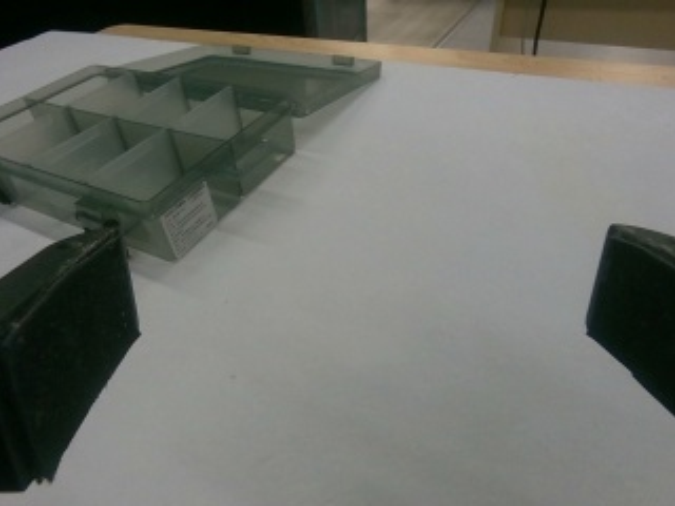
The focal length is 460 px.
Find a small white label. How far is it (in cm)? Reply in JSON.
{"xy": [190, 216], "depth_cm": 24.3}
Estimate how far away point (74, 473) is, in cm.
16.6
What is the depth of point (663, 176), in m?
0.26
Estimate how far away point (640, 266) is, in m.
0.08
